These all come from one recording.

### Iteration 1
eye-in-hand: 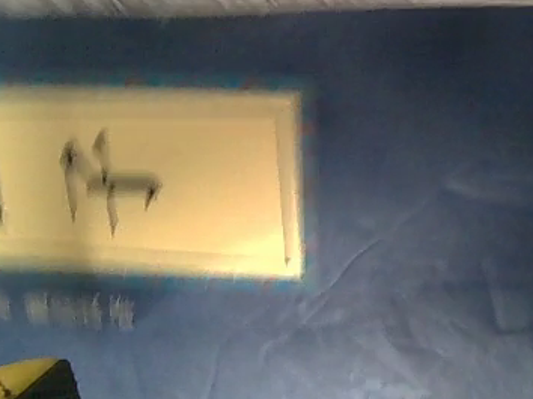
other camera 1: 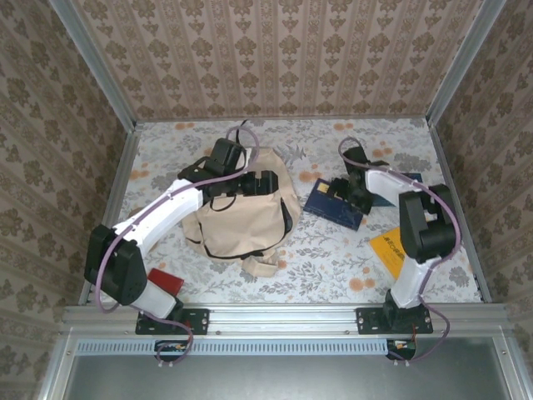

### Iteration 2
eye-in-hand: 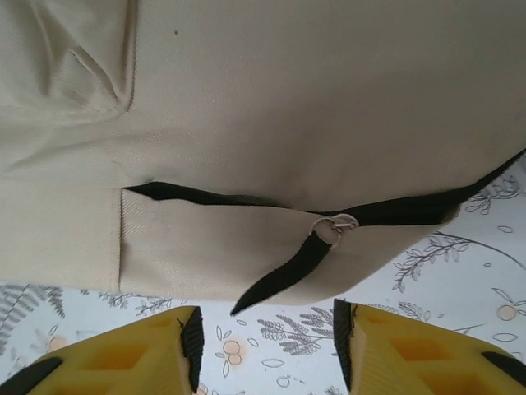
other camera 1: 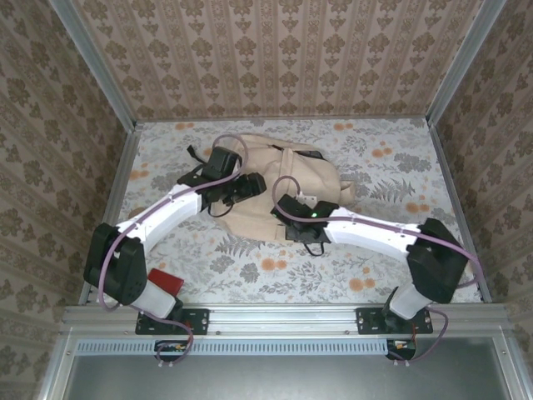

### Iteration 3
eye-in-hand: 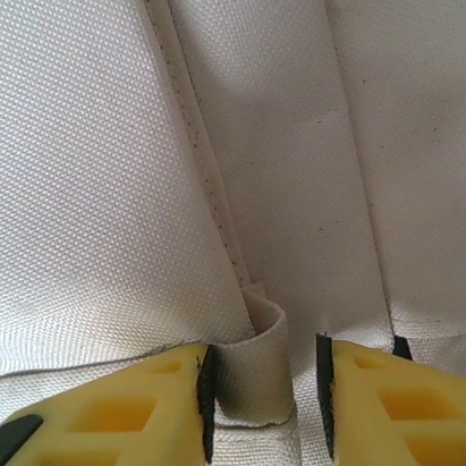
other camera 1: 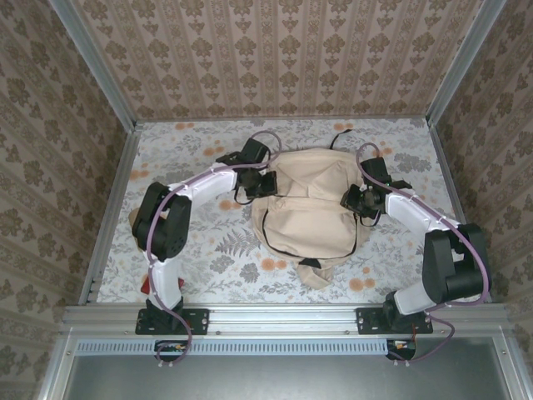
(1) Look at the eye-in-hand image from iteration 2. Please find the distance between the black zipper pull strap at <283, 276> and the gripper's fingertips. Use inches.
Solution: I'd put it at 1.2 inches.
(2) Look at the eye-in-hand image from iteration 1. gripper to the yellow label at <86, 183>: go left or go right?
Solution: My answer: left.
